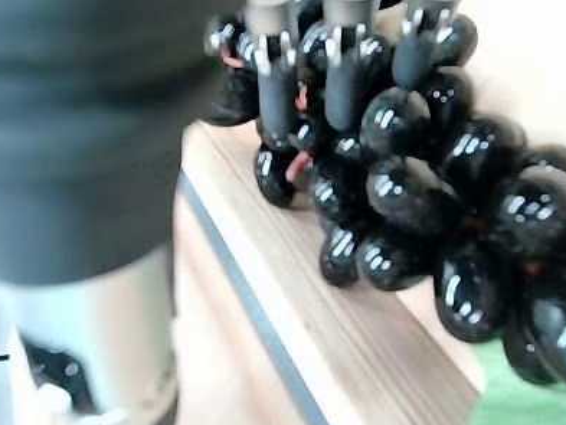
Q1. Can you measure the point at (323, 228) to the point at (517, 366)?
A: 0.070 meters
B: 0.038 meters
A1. A

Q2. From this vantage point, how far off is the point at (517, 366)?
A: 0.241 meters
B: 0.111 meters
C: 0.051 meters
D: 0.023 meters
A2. B

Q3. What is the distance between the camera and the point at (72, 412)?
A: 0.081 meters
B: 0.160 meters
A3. A

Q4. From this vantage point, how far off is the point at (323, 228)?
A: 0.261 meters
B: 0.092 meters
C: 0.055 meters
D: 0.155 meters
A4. D

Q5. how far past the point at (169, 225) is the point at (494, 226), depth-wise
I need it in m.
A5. 0.032 meters

